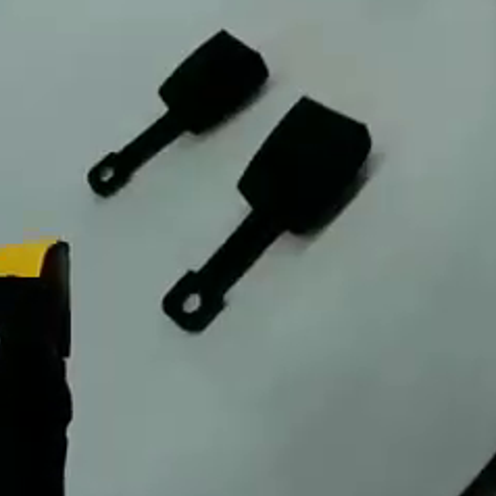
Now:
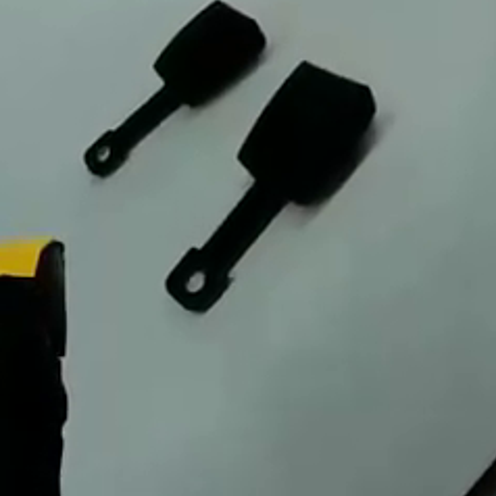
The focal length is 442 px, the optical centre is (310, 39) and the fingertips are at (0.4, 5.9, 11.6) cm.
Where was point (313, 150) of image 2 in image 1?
[310, 183]
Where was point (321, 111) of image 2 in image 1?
[319, 146]
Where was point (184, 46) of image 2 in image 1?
[189, 75]
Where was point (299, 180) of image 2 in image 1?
[295, 211]
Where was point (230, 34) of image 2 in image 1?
[234, 65]
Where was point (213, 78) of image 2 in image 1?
[216, 107]
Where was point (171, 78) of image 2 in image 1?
[175, 104]
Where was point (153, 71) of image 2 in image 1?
[157, 96]
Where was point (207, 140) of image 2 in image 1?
[208, 167]
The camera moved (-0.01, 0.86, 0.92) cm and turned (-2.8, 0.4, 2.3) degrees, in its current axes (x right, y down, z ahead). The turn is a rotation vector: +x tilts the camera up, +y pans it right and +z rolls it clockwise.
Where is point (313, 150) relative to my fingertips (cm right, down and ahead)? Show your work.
In image 1: (310, 183)
Lens distortion: small
With the camera's turn undone = (310, 183) rotated by (2.8, -0.4, -2.3) degrees = (312, 159)
Shift in y = 159 - 150 = 9 px, too small to triangulate
Estimated depth ≈ 22.9 cm
Right of the camera ≈ 0.2 cm
Down from the camera ≈ 5.9 cm
Offset = (right, down, depth) - fingertips = (0.2, 5.9, 22.9) - (0.4, 5.9, 11.6) = (-0.2, 0.0, 11.3) cm
Would closing now pinch that exact spot? no
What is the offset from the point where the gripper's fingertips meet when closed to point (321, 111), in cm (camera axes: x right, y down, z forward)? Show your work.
In image 1: (319, 146)
Lens distortion: too large to triangulate
Estimated depth ≈ 24.1 cm
Right of the camera = (x - centre x) · depth / focal length = (321 - 310) · 24.1 / 442 = 0.6 cm
Down from the camera = (y - centre y) · depth / focal length = (111 - 39) · 24.1 / 442 = 3.9 cm
Offset = (right, down, depth) - fingertips = (0.6, 3.9, 24.1) - (0.4, 5.9, 11.6) = (0.2, -2.0, 12.5) cm
Would closing now pinch that exact spot? no
